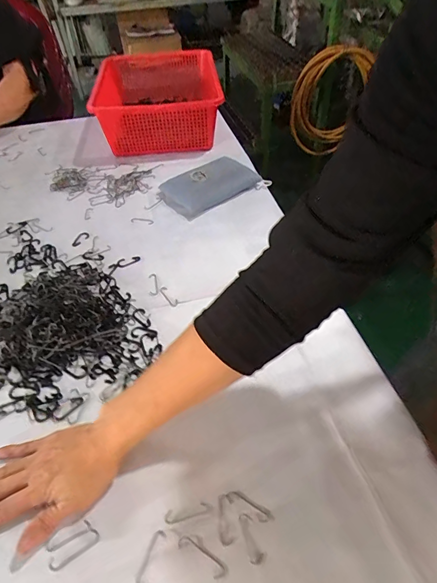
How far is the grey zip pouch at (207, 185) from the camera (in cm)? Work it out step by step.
Opposite edges: (159, 195), (270, 183)
True size ≈ 21.2 cm
Apparent size = sqrt((270 - 159)^2 + (195 - 183)^2) = 112 px
Focal length ≈ 380 px
Distance = focal length * true size / apparent size = 380 * 21.2 / 112 = 71.9 cm
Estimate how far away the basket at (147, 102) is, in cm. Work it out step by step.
Opposite edges: (87, 103), (223, 102)
True size ≈ 32.0 cm
Apparent size = sqrt((223 - 87)^2 + (103 - 102)^2) = 136 px
Distance = focal length * true size / apparent size = 380 * 32.0 / 136 = 89.4 cm
